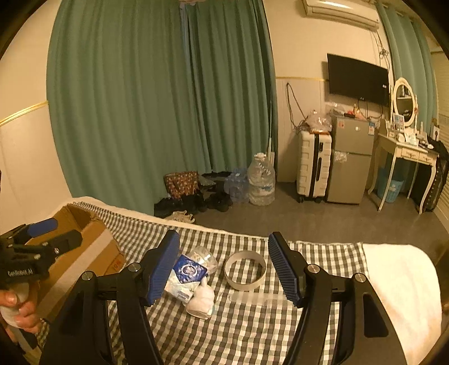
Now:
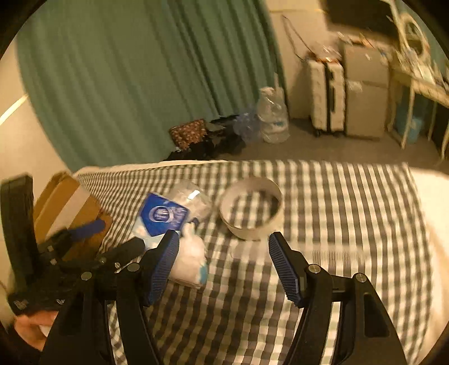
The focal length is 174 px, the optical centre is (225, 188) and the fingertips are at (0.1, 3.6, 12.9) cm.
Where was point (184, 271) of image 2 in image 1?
[202, 306]
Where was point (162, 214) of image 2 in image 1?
[190, 270]
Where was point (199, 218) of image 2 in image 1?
[209, 273]
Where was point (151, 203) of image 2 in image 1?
[183, 263]
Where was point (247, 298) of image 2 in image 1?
[239, 326]
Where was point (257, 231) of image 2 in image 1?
[247, 286]
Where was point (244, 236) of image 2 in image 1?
[238, 288]
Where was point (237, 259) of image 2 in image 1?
[233, 301]
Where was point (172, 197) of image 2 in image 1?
[190, 257]
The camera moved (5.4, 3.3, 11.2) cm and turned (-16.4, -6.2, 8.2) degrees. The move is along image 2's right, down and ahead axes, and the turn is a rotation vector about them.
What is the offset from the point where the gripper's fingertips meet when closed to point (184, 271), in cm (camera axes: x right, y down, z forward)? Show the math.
In image 1: (202, 306)
Lens distortion: large, but it has little effect on this depth
Corrected for the turn = (202, 306) rotated by (16.4, 6.2, -8.2) degrees = (234, 244)
Disparity in x = 234 − 184 = 50 px
Pixels from centre = 234 − 225 = 9 px
Depth = (focal length × move right − pixels from centre × move ahead) / disparity = (174 × 5.4 − 9 × 11.2) / 50 = (939.6 − 100.8) / 50 = 838.8 / 50 = 16.8 cm
Right of the camera ≈ -4.4 cm
Down from the camera ≈ 9.0 cm
Offset = (right, down, depth) − fingertips = (-4.4, 9.0, 16.8) − (0.1, 3.6, 12.9) = (-4.5, 5.4, 3.9) cm
Between the fingers? no
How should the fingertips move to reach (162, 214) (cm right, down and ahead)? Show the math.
In image 1: (190, 270)
Lens distortion: small
Corrected for the turn = (190, 270) rotated by (16.4, 6.2, -8.2) degrees = (219, 217)
Disparity in x = 219 − 162 = 57 px
Pixels from centre = 219 − 225 = -6 px
Depth = (focal length × move right − pixels from centre × move ahead) / disparity = (174 × 5.4 − (-6) × 11.2) / 57 = (939.6 − (-67.2)) / 57 = 1006.8 / 57 = 17.7 cm
Right of the camera ≈ -6.7 cm
Down from the camera ≈ 2.8 cm
Offset = (right, down, depth) − fingertips = (-6.7, 2.8, 17.7) − (0.1, 3.6, 12.9) = (-6.8, -0.8, 4.8) cm
Between the fingers? no
